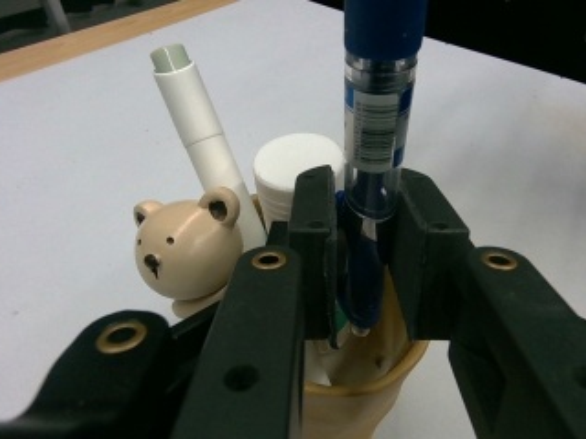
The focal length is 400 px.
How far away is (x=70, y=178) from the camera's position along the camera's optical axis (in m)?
0.267

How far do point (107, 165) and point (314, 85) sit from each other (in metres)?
0.182

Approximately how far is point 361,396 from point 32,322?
17.0cm

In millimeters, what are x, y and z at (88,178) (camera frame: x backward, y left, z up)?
(-266, 129, 26)

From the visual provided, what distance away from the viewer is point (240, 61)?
0.384m

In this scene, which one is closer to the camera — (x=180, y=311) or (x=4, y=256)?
(x=180, y=311)

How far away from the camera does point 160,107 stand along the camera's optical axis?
1.070ft

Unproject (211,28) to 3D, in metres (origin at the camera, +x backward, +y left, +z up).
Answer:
(-0.436, 0.086, 0.206)

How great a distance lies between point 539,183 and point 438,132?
0.274 ft

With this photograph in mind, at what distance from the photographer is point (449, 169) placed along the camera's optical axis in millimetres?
274

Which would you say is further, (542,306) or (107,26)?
(107,26)

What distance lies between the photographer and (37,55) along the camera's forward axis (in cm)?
41.8

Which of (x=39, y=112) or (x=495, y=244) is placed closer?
(x=495, y=244)

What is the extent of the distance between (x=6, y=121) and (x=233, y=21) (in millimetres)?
251

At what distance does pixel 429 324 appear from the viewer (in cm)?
6.6

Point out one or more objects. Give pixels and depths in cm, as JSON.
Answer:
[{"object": "slanted white tubular marker", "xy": [195, 128], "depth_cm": 11.8}, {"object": "beige bear-head topper", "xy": [184, 247], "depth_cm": 9.6}, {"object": "white round-capped stick", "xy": [297, 169], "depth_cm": 10.6}]

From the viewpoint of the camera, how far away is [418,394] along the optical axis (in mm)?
167

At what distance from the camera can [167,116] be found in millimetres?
317
